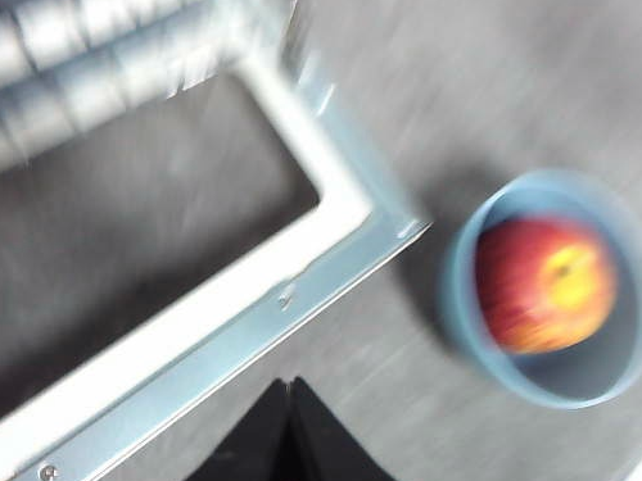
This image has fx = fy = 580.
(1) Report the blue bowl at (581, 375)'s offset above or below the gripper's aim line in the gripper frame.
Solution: Move the gripper 10.4 centimetres down.
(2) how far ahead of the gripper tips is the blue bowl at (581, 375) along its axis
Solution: Approx. 17.2 centimetres.
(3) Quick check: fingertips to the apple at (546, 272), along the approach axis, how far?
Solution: 17.4 centimetres along the approach axis.
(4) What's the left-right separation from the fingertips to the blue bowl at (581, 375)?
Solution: 15.9 centimetres to the right.
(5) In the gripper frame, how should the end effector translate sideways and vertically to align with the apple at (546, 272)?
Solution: It's 13.1 centimetres to the right and 4.4 centimetres down in the gripper's frame.
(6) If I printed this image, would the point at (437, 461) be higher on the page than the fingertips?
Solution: No.
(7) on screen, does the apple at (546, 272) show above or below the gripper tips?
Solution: The apple at (546, 272) appears above the gripper tips in the picture.
